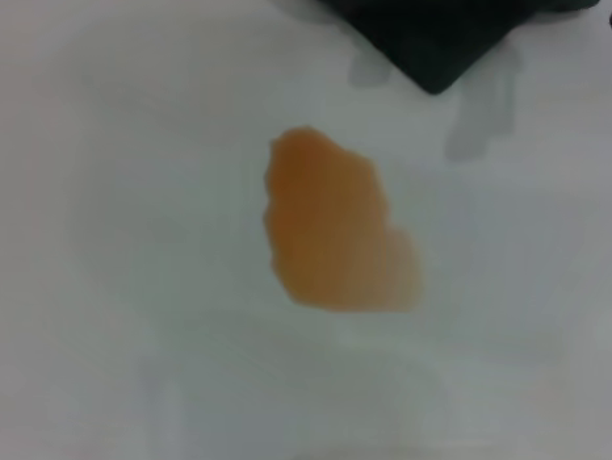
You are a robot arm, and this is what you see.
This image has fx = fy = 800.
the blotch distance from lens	34 centimetres.
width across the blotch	5 centimetres.
